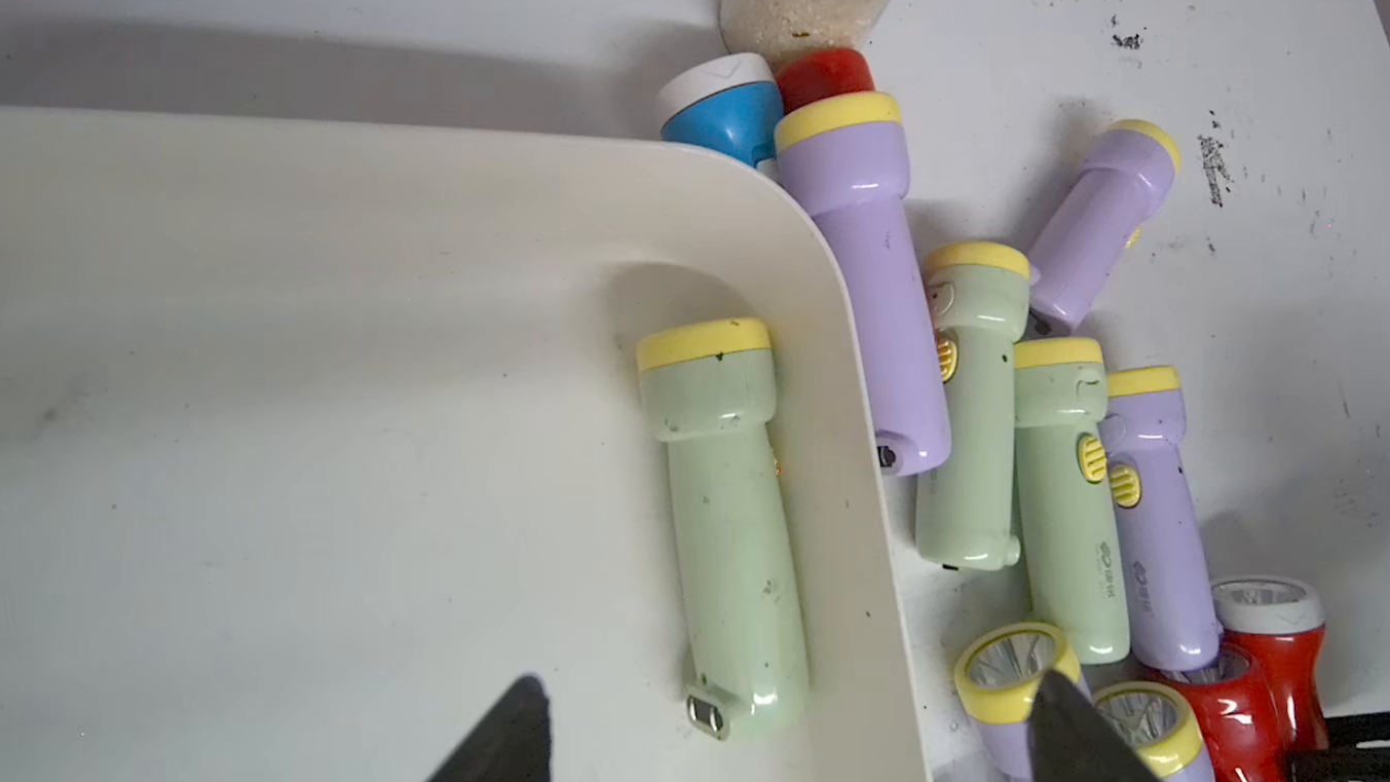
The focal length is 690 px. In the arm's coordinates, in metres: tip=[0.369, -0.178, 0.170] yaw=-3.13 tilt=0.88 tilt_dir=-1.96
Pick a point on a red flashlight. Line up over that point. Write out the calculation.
Red flashlight: pixel (1266, 607)
Where the gripper would land: (588, 618)
Gap right in the image: about 0.284 m
Gap up in the image: about -0.004 m
Image right, in the arm's axes = (cos(yaw), sin(yaw)) = (cos(-3.13), sin(-3.13)) = (-1.000, -0.012)
Image up, in the arm's axes = (-sin(yaw), cos(yaw)) = (0.012, -1.000)
Move = gap right * image right + gap up * image up = 0.284 * (-1.000, -0.012) + (-0.004) * (0.012, -1.000) = (-0.284, 0.001) m
New position = tip + move = (0.369, -0.178) + (-0.284, 0.001) = (0.085, -0.177) m
Distance to move = sqrt((-0.284)^2 + 0.001^2) = 0.284 m
Lined up to begin with (within 0.02 m)? 0.284 >= 0.02, so no
